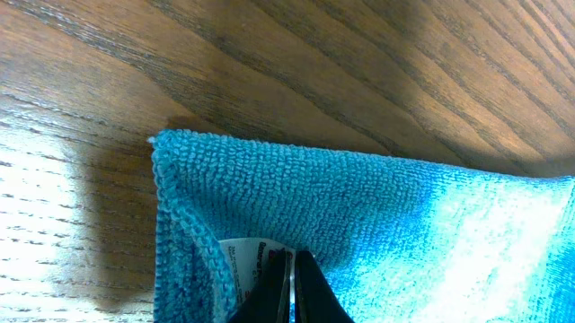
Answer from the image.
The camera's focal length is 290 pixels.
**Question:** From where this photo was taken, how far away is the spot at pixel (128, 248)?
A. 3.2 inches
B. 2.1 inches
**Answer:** A

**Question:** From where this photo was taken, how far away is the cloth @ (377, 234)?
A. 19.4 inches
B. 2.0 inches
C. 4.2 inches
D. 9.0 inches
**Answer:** C

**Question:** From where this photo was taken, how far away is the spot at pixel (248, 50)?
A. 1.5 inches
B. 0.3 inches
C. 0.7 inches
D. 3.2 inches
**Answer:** D

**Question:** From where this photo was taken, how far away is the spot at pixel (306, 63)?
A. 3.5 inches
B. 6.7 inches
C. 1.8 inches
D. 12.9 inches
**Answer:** A

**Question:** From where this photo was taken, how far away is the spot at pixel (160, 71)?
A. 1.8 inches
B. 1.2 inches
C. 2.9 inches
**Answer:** C

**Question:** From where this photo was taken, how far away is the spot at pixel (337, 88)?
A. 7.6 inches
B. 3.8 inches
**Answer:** B

